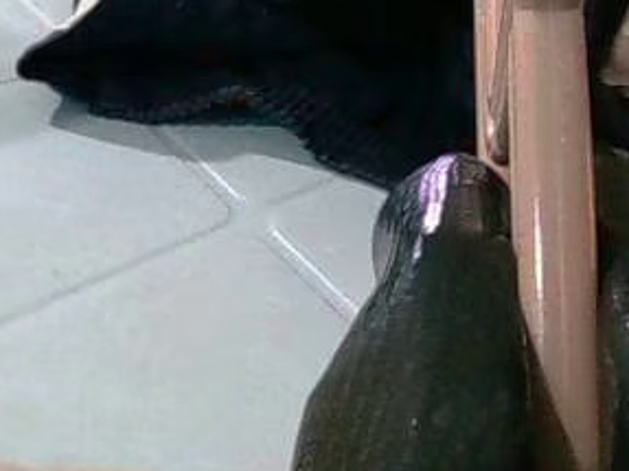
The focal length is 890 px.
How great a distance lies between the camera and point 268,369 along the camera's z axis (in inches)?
8.18

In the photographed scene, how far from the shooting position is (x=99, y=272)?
230mm

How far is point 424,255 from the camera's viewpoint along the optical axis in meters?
0.070

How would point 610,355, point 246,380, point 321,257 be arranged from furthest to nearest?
point 321,257
point 246,380
point 610,355

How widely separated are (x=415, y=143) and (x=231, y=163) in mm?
57

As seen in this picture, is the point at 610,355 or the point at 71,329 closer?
the point at 610,355

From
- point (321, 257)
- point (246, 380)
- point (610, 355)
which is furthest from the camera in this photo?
point (321, 257)

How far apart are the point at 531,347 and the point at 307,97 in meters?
0.227

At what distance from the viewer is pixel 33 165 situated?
0.266m

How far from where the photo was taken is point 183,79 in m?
0.289

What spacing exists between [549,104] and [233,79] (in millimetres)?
226

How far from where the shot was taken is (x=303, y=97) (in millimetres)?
286

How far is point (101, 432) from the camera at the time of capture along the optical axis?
0.617 ft

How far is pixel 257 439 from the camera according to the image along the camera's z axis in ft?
0.625

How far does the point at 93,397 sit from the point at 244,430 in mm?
32

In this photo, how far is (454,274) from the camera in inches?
2.64

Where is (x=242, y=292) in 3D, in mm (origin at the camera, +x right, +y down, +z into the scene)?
(-17, 14, 230)

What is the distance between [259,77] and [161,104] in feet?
0.105

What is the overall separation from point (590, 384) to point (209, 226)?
19.4 centimetres

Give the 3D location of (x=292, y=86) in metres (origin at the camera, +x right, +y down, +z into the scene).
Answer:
(-0.007, -0.048, 0.286)

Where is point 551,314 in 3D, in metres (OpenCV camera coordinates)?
(0.018, 0.006, 0.065)

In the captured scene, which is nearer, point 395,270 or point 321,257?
point 395,270

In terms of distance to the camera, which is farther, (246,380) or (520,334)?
(246,380)
